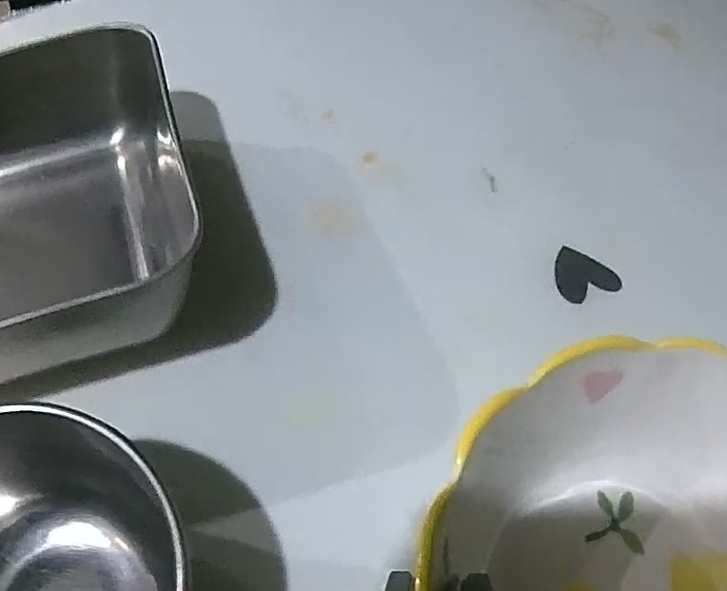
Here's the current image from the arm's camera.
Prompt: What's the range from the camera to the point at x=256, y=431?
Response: 20.1 cm

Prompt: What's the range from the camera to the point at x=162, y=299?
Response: 18.9 cm

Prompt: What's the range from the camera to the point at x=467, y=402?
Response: 21.4 cm

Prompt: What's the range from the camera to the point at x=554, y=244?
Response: 26.0 cm

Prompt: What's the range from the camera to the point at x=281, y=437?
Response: 20.1 cm

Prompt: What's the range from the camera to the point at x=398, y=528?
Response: 18.7 cm

